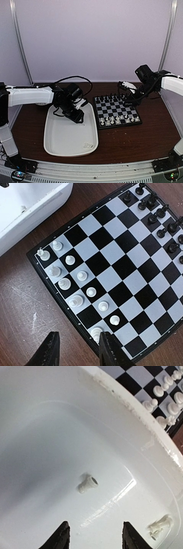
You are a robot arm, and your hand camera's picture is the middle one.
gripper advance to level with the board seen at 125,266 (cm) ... 15.0
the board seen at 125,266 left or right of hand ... right
